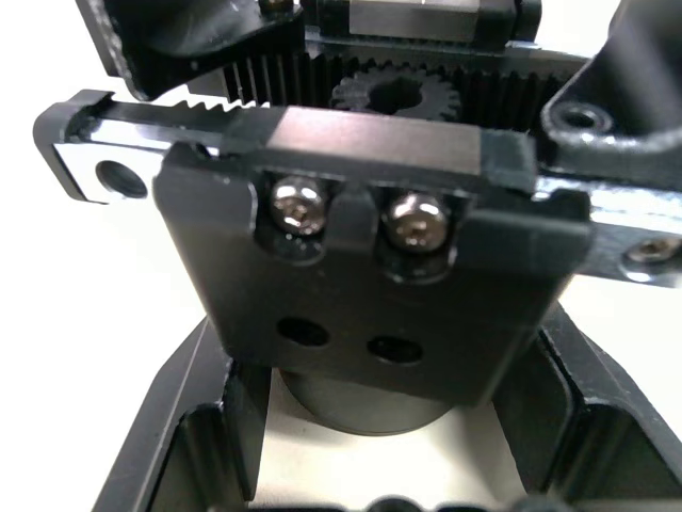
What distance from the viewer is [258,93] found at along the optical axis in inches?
2.60

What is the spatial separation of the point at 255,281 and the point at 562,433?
5.0 cm

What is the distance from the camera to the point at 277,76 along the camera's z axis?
64 millimetres

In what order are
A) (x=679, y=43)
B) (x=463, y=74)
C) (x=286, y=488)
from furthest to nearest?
1. (x=286, y=488)
2. (x=463, y=74)
3. (x=679, y=43)

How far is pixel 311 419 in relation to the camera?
0.088m

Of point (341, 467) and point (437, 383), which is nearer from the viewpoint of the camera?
point (437, 383)

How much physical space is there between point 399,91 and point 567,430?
0.178 feet

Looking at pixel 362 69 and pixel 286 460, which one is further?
pixel 286 460

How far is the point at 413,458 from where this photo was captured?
3.31 inches

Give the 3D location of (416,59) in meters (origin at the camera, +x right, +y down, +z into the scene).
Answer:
(0.011, -0.029, 0.063)

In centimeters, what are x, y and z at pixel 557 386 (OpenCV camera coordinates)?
(3.2, 1.9, 6.1)

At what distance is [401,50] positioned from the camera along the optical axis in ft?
0.211

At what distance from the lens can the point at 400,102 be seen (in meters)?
0.059

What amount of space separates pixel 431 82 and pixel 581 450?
0.057 m

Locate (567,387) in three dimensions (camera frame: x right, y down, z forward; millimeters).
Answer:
(33, 19, 59)

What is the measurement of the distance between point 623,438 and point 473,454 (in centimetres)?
3.3

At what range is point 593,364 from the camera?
0.203ft

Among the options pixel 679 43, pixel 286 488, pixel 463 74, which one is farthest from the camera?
pixel 286 488

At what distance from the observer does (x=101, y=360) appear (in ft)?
0.314

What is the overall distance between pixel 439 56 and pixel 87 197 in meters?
0.057

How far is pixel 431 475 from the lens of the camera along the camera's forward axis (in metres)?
0.082

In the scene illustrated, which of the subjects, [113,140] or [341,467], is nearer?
[113,140]
